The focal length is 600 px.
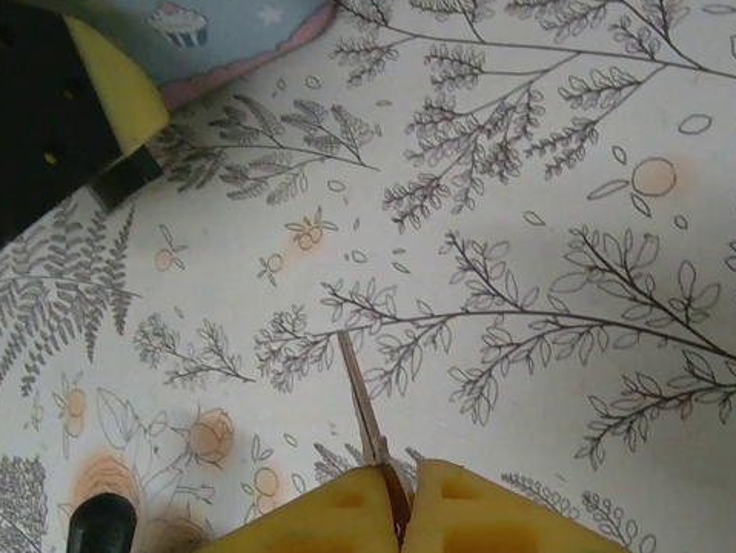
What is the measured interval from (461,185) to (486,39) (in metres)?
0.040

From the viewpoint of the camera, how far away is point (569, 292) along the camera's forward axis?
0.136 metres

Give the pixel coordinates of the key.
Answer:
(364, 410)

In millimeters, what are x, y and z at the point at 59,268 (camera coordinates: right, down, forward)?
(-127, -4, 250)

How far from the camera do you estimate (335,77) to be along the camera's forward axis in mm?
184

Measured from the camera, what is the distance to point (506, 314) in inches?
5.63

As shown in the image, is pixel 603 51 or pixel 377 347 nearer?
pixel 603 51

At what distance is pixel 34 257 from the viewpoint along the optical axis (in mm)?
262

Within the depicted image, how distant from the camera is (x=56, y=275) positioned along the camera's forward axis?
0.250 m

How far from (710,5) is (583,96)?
0.032m

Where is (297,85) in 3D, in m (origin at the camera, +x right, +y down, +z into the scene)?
(-0.023, -0.061, 0.192)

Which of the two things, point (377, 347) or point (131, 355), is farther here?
point (131, 355)

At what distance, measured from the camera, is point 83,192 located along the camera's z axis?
24.9 centimetres

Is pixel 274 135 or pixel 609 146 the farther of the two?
pixel 274 135

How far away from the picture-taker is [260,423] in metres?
0.179

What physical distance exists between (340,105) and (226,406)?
9.9cm

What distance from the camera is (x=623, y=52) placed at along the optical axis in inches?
5.40

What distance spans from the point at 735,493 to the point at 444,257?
8.1cm
